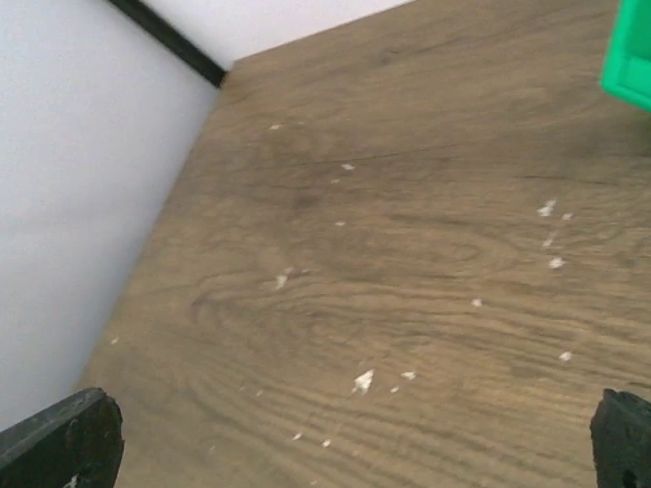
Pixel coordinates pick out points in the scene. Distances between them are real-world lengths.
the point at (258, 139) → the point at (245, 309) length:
25.9 centimeters
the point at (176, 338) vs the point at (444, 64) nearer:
The point at (444, 64)
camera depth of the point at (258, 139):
70.0 centimeters
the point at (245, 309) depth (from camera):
55.4 centimeters
